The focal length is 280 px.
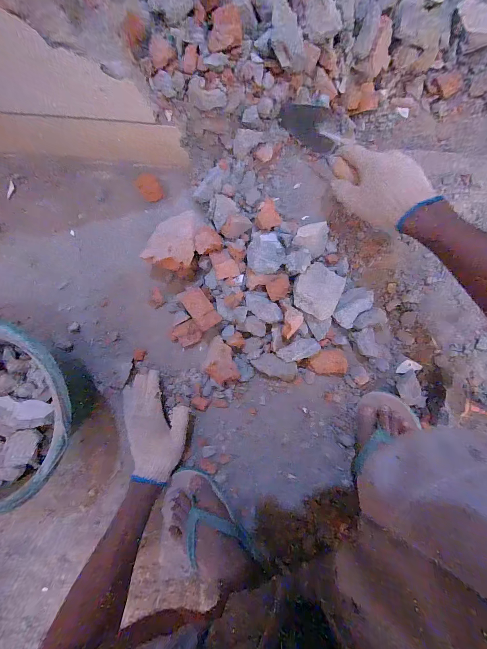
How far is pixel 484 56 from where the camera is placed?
1.670 ft

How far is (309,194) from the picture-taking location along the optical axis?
0.537 metres

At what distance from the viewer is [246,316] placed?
0.492 m

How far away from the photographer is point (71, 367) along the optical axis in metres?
0.502

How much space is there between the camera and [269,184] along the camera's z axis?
521mm

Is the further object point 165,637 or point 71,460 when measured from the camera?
point 71,460

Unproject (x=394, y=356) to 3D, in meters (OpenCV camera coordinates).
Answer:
(0.280, 0.059, 0.515)

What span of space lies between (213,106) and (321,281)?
1.047ft

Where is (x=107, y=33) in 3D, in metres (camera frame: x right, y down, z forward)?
(-0.167, -0.355, 0.340)

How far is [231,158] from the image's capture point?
0.491 m

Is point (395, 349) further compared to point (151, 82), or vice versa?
point (395, 349)

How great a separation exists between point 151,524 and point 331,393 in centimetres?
42.1

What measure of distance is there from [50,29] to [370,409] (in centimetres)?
67.8

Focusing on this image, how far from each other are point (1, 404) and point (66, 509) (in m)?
0.272

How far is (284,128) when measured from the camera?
0.501 meters

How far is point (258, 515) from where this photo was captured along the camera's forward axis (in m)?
0.494

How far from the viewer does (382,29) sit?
17.83 inches

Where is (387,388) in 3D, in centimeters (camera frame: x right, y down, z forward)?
(25.6, 11.4, 49.7)

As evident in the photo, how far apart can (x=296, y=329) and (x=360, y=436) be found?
221 mm

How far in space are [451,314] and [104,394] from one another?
0.664m

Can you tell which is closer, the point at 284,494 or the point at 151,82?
the point at 151,82
